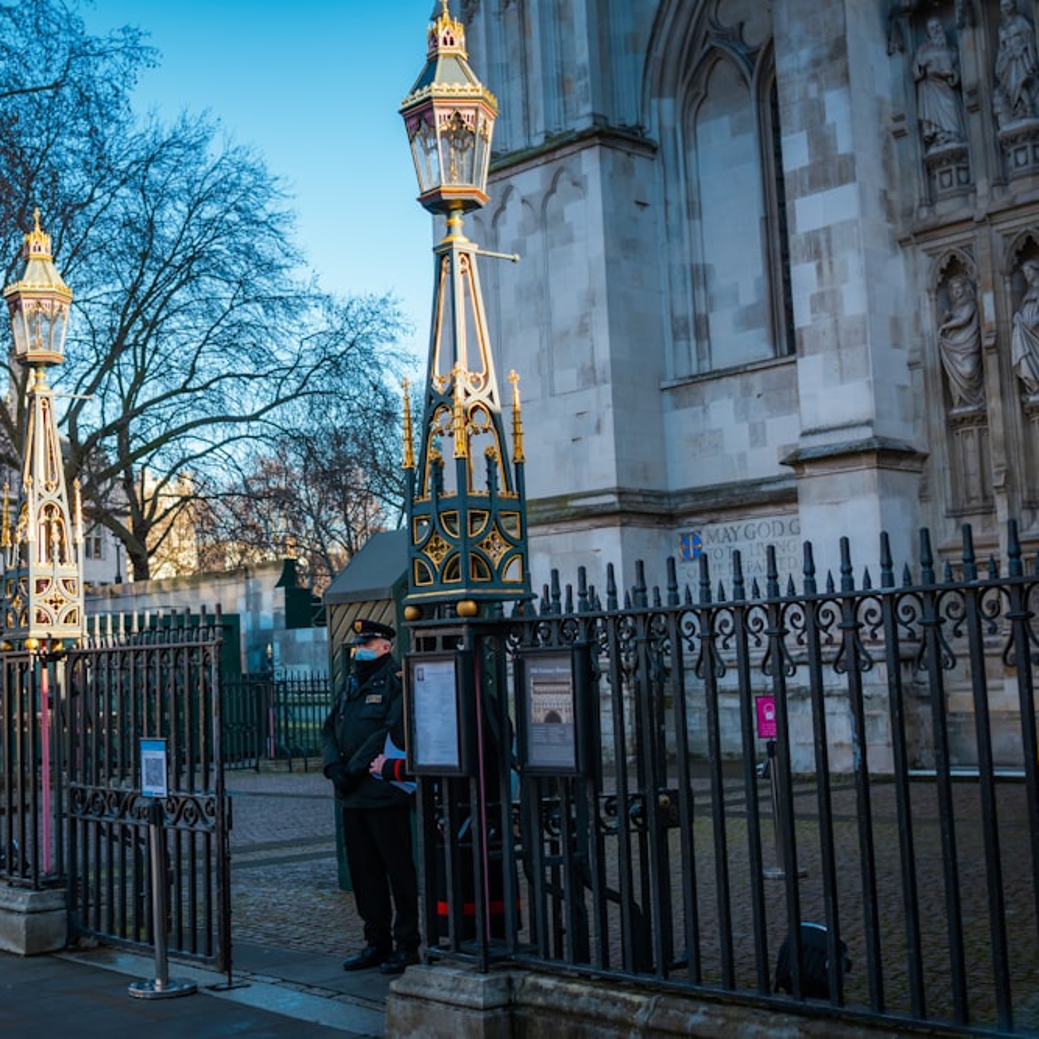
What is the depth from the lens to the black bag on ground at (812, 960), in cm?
566.8
